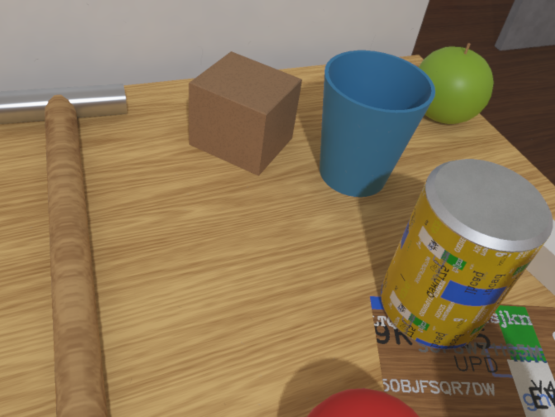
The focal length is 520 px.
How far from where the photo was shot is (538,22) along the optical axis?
2.002 metres

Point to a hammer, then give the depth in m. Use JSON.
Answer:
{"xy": [68, 233], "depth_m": 0.351}

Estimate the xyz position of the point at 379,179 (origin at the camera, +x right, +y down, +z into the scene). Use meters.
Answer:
(0.085, -0.024, 0.433)

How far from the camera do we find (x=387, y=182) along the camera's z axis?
0.464 m

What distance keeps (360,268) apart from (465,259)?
116 millimetres

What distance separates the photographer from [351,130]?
39.1cm

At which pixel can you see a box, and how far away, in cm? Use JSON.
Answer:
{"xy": [243, 112], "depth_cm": 41.3}

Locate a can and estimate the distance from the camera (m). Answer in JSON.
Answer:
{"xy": [463, 251], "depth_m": 0.282}

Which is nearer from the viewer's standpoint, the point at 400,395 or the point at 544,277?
the point at 400,395

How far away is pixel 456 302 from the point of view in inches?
12.14

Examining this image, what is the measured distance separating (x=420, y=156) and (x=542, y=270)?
0.504 ft

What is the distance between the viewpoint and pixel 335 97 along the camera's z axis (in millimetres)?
383

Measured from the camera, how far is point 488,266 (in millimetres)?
283

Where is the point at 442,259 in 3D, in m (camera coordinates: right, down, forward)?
(0.093, 0.029, 0.294)

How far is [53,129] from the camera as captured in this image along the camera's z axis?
0.424 m

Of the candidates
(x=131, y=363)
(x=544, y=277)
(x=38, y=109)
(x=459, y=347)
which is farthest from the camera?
(x=38, y=109)

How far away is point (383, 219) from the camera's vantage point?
43.0 centimetres

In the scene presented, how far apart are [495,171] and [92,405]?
26.2cm

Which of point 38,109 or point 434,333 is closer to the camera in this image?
point 434,333

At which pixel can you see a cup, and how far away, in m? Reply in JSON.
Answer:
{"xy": [366, 130], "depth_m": 0.385}

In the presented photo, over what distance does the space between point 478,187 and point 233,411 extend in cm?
19.3
